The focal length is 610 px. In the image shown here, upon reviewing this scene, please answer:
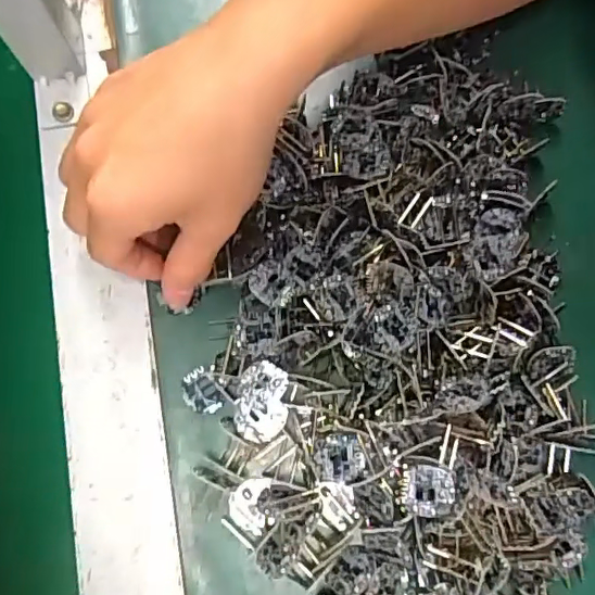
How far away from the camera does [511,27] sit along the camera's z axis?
0.353 metres

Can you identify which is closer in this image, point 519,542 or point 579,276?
point 519,542

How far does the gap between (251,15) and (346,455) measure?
19.6 centimetres

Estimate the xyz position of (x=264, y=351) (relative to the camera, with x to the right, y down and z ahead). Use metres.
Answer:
(-0.016, 0.027, 0.304)

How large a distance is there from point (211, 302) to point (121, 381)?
0.204 feet

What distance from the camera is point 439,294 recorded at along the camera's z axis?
30.2 centimetres

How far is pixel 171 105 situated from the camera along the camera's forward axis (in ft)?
0.777

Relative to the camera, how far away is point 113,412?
315mm

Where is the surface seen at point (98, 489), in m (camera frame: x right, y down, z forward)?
(-0.100, 0.096, 0.307)

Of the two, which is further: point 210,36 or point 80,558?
point 80,558

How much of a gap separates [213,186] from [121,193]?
0.037 metres

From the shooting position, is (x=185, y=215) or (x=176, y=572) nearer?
(x=185, y=215)

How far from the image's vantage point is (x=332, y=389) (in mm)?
298

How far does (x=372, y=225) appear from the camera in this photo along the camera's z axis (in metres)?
0.310

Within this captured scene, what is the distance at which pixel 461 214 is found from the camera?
1.032 feet

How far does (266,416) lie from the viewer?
29.3cm

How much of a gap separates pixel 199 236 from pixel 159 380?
0.093 meters

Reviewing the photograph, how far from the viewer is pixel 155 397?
0.318m

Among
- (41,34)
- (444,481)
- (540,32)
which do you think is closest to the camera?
(444,481)

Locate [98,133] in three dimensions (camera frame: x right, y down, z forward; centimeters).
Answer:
(-8.3, -6.8, 25.4)

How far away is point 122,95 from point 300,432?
171 millimetres

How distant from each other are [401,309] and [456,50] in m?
0.172

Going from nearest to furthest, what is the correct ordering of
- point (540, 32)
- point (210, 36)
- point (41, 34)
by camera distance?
point (210, 36) → point (41, 34) → point (540, 32)
